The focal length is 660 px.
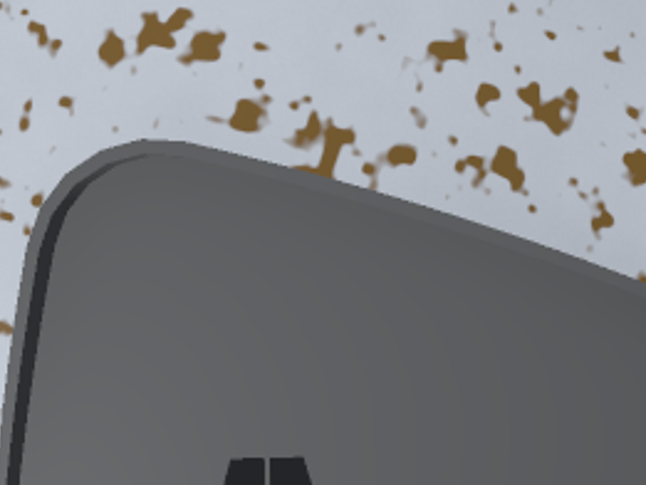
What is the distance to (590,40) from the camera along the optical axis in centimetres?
15.1

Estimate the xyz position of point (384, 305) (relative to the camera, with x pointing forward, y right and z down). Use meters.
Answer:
(0.152, 0.014, 0.014)

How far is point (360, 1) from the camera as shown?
14.8cm

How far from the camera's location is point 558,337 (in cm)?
15.4

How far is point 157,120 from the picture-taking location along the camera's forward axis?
0.486ft

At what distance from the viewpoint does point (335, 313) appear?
0.497 ft

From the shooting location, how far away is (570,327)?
0.507 ft

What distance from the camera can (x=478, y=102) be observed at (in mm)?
151

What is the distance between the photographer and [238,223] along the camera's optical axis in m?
0.148
